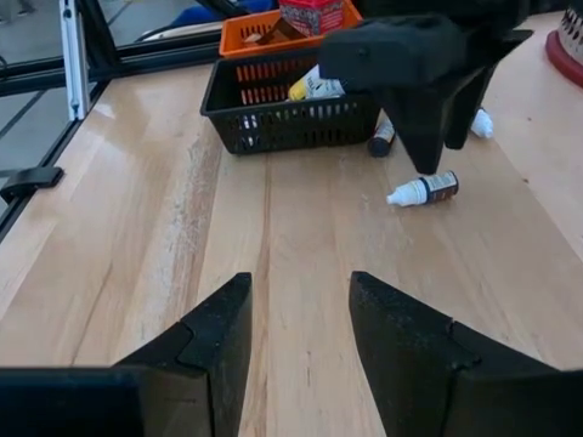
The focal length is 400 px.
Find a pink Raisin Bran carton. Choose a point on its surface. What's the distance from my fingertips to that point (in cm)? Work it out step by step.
Where the fingertips would meet: pixel (299, 288), depth ≈ 10.9 cm
Pink Raisin Bran carton: pixel (317, 23), depth ≈ 40.8 cm
Ahead = object depth - fingertip depth = 40.8 - 10.9 = 29.9 cm
Right of the fingertips ≈ 4.8 cm
Down from the fingertips ≈ -22.3 cm
Distance = sqrt(ahead^2 + right^2 + down^2) = sqrt(29.9^2 + 4.8^2 + (-22.3)^2) = 37.6 cm
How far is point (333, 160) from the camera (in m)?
0.34
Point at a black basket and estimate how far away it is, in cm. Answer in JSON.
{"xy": [264, 123], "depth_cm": 33.6}
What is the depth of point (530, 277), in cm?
23.2
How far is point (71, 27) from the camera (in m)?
0.49
